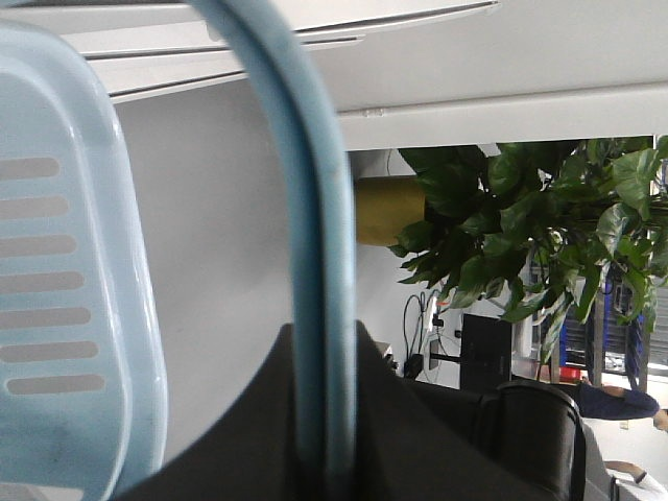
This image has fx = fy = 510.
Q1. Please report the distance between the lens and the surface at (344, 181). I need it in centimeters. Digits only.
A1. 7.9

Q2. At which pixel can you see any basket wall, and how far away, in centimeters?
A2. (63, 261), 23.2 cm

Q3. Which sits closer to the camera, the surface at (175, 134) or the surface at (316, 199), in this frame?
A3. surface at (316, 199)

